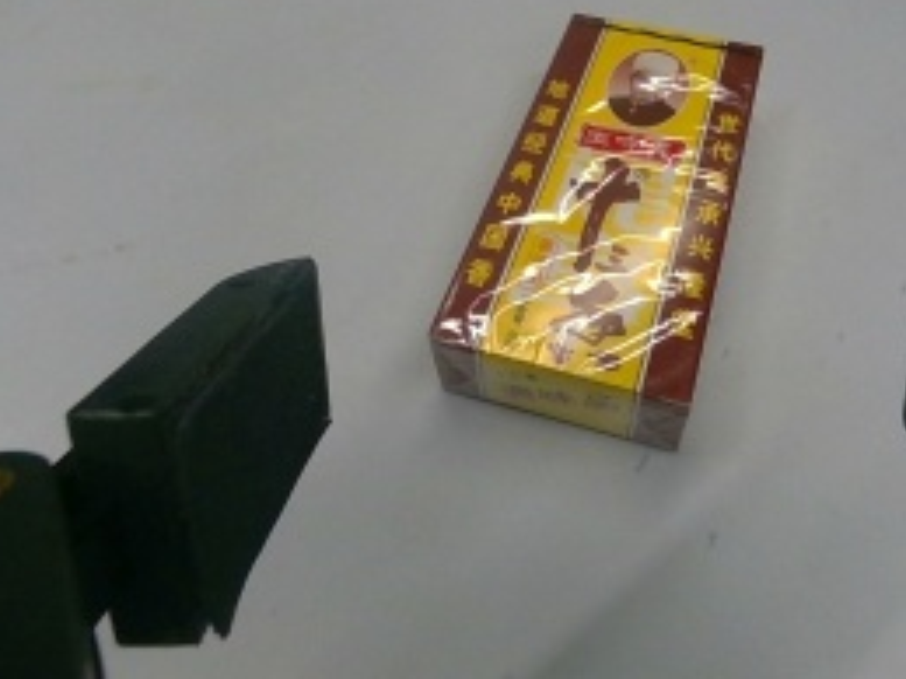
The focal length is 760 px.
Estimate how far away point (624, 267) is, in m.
0.17
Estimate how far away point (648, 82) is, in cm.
21.2
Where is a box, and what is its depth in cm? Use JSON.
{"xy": [575, 309], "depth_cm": 16.8}
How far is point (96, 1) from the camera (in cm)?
27.6
